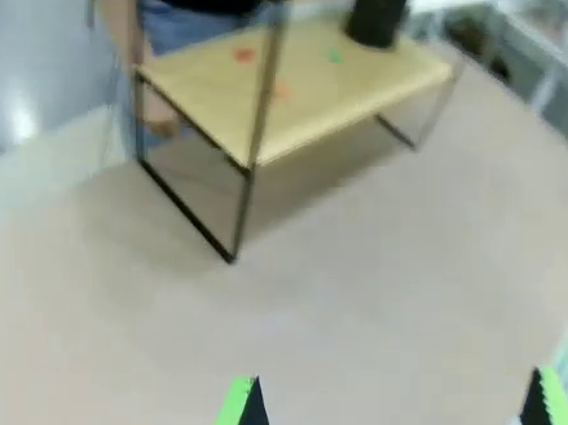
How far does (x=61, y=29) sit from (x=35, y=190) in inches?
37.79

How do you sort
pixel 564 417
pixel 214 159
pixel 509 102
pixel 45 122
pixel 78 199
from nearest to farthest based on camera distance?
1. pixel 564 417
2. pixel 78 199
3. pixel 214 159
4. pixel 509 102
5. pixel 45 122

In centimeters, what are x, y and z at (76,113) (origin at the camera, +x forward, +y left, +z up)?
(160.0, 76.1, 38.1)

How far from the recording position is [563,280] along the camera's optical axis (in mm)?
658

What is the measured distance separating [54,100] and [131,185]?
1.298 metres

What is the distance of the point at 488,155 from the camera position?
0.799 m

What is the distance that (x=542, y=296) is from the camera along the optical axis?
2.067ft

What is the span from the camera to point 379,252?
610 mm

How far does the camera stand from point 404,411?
480 mm

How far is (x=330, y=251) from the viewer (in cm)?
59.2

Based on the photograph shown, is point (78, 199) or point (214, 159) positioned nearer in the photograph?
point (78, 199)

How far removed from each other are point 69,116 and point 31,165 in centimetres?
25.5

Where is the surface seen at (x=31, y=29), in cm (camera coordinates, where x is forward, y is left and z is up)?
(186.2, 116.4, 88.5)

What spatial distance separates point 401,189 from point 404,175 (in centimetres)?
3.3

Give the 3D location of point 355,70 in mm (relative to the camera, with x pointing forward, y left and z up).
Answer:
(555, -87, 175)

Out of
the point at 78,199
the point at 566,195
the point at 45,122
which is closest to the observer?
the point at 78,199

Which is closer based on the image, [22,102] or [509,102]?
[509,102]

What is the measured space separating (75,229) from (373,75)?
408mm

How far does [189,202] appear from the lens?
58.8 cm

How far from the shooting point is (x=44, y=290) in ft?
1.554

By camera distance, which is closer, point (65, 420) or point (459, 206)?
point (65, 420)

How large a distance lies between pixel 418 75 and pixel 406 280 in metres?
0.270

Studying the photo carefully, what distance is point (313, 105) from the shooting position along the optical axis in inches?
19.54
